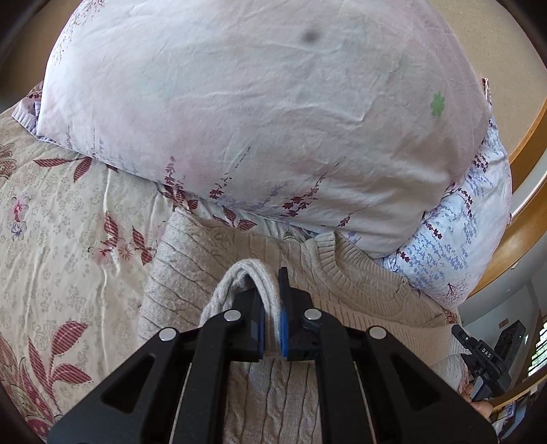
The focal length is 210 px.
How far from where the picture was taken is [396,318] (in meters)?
0.24

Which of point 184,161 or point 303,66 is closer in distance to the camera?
point 303,66

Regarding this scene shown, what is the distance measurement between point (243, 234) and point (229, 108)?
10.3cm

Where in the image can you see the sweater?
(274, 403)

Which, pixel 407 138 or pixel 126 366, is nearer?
pixel 126 366

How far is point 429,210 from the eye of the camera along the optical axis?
0.820 ft

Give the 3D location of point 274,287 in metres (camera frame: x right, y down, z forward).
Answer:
(0.001, 0.031, 0.100)

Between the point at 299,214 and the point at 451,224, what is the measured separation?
271 mm

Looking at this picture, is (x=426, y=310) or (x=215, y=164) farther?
(x=426, y=310)

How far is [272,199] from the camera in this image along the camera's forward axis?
0.16 meters

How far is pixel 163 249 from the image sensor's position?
117 millimetres

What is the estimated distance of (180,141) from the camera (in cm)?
11.5

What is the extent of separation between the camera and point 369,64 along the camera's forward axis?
0.09 metres

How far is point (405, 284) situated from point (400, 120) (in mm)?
269

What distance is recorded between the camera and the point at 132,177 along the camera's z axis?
15.2cm

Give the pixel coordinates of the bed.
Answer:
[68, 246]

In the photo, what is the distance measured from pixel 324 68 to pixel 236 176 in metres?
0.09

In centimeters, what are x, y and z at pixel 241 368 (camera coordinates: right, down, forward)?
(-1.9, 8.9, 10.6)

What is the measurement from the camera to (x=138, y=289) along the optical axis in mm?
112
